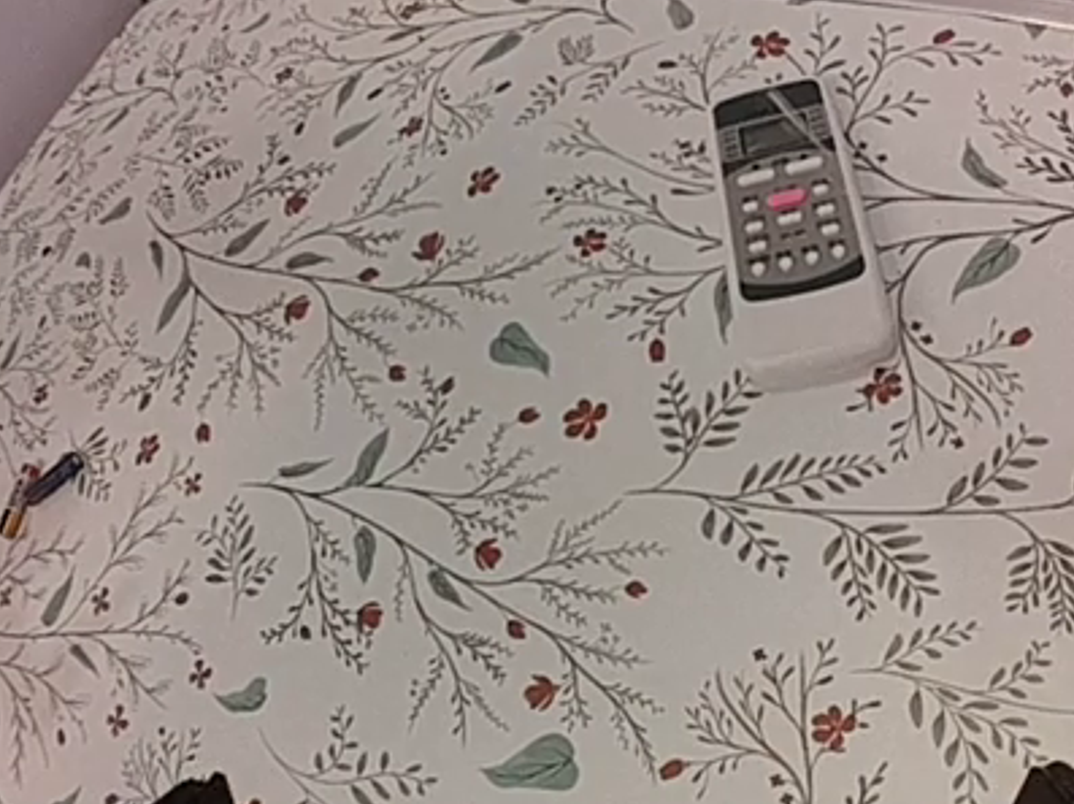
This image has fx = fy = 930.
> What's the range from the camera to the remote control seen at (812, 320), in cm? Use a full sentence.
Seen from the camera, the remote control seen at (812, 320) lies at a depth of 30.6 cm.
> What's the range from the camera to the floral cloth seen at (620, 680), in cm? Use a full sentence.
Seen from the camera, the floral cloth seen at (620, 680) lies at a depth of 28.5 cm.
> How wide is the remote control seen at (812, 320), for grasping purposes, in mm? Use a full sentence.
The estimated width of the remote control seen at (812, 320) is 49 mm.
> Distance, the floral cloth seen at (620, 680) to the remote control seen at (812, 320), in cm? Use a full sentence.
The distance of the floral cloth seen at (620, 680) from the remote control seen at (812, 320) is about 13.4 cm.
